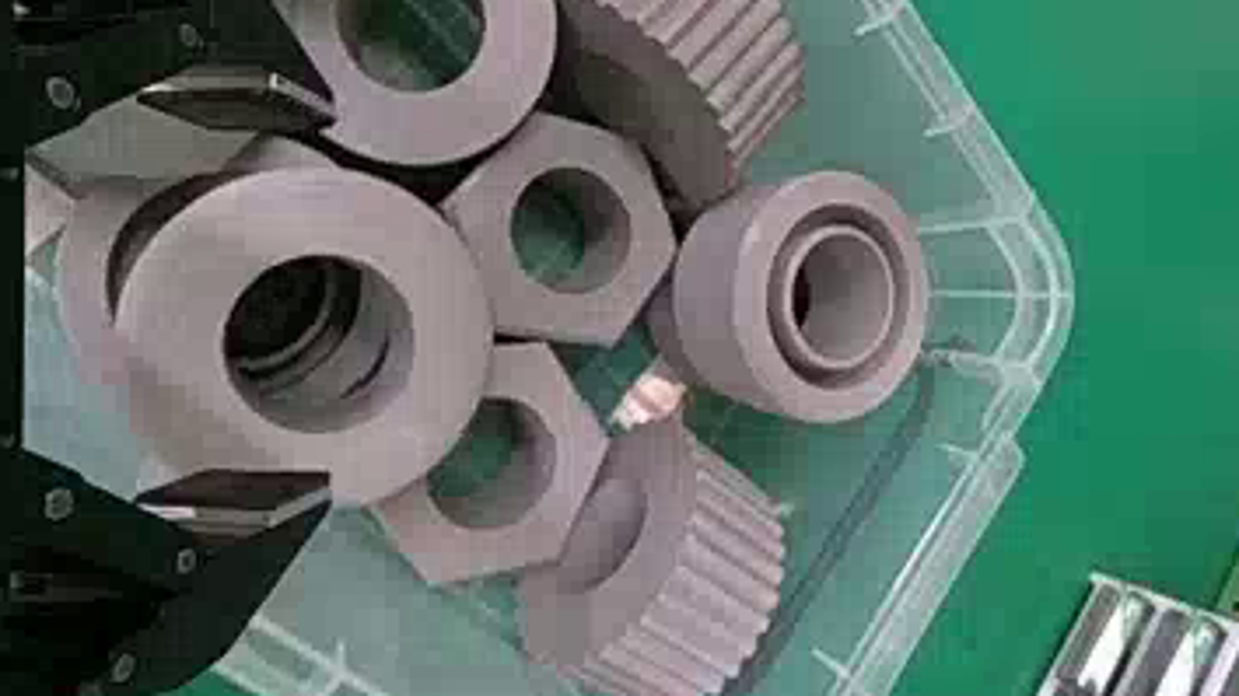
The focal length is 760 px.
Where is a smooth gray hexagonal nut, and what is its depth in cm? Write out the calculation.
Location: (498, 529)
Edges: (428, 582), (574, 389)
Size in pixels = sqrt((574 - 428)**2 + (582 - 389)**2) = 242 px
True size ~ 8.8 cm
Distance = focal length * true size / size in pixels = 760 * 8.8 / 242 = 27.6 cm
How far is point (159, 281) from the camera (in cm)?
19.1
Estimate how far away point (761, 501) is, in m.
0.297
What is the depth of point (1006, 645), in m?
0.500
